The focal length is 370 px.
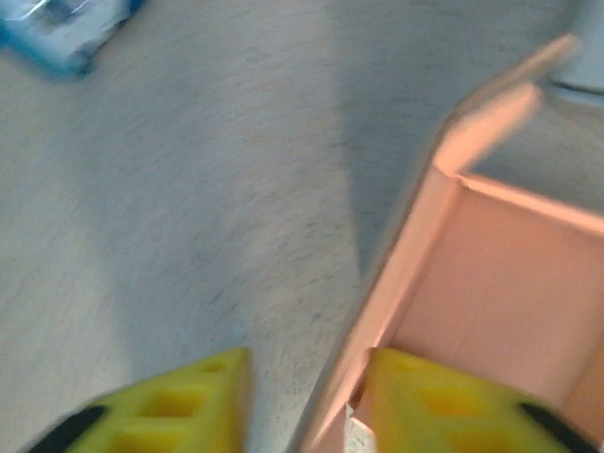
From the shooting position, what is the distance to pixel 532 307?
212mm

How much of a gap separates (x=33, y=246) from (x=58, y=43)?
230 mm

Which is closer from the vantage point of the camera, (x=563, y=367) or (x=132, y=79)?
(x=563, y=367)

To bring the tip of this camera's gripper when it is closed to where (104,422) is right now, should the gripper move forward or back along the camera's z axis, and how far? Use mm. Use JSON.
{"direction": "back", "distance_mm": 34}

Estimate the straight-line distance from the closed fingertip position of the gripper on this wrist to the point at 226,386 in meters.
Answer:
0.028

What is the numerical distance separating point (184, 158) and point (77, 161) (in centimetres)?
14.1

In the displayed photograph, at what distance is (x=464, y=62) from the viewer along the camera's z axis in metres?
0.220

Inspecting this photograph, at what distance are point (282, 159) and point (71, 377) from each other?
343 millimetres

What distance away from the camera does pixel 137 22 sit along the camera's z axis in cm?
32.7

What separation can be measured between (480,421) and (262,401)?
10.53 inches

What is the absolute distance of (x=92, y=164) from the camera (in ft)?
1.192

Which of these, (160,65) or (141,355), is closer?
(160,65)

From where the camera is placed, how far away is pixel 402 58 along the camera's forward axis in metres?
0.235

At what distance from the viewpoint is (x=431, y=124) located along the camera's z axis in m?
0.231

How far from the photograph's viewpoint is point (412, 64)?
0.764ft

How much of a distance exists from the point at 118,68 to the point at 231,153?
153mm

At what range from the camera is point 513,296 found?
0.708 ft

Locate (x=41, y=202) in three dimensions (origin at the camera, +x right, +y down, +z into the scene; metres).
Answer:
(-0.287, -0.031, 0.401)

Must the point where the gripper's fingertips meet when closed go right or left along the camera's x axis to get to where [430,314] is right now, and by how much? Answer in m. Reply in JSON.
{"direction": "right", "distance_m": 0.080}

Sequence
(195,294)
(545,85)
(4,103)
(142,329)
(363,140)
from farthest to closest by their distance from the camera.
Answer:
(4,103)
(142,329)
(195,294)
(363,140)
(545,85)

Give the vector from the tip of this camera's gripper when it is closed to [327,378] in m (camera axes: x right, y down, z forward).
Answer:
(0.016, 0.074, 0.177)

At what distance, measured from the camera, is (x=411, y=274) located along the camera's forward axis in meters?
0.238

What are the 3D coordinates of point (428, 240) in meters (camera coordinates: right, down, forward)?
(0.078, 0.006, 0.231)

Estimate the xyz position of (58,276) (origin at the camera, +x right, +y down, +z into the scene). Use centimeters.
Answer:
(-26.6, 5.0, 39.7)

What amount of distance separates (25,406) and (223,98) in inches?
17.35

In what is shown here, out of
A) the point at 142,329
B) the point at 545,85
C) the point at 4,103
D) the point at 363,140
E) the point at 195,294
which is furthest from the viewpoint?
the point at 4,103

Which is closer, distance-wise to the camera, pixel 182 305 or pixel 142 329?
pixel 182 305
